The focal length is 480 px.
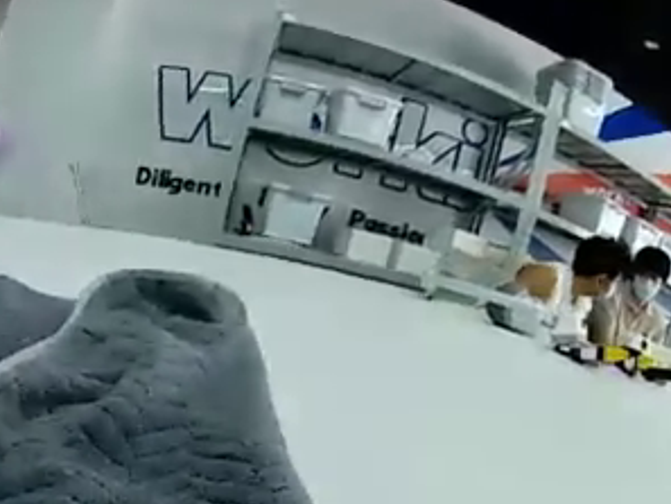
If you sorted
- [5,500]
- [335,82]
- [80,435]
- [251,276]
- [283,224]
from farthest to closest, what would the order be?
[335,82] → [283,224] → [251,276] → [80,435] → [5,500]

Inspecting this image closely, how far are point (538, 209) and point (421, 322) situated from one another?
6.133ft

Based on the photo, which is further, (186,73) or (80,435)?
(186,73)

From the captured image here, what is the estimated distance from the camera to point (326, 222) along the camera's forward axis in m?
2.804

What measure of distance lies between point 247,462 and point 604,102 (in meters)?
2.969

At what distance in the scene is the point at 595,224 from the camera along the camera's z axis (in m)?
2.556

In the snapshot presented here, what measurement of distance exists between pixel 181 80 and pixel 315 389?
264.9 cm

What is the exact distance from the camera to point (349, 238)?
2.369 meters

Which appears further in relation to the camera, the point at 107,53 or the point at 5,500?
the point at 107,53

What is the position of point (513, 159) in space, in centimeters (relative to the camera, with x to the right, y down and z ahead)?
(113.6, -65.5, 294.4)

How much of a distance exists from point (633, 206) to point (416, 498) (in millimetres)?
3696

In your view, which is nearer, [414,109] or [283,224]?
[283,224]

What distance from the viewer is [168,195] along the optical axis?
8.635ft

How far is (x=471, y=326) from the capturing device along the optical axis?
0.864 meters

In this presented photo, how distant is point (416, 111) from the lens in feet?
9.272

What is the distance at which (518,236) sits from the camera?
2.349 metres

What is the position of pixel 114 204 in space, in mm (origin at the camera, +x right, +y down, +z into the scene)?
(-1259, -335, 2560)

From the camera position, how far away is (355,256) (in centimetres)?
234.8

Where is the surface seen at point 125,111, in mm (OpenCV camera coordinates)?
(-1179, -875, 2507)

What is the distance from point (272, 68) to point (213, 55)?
0.359m

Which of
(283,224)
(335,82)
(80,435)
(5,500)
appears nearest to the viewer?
(5,500)

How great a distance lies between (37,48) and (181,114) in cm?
100.7

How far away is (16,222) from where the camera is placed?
35.70 inches
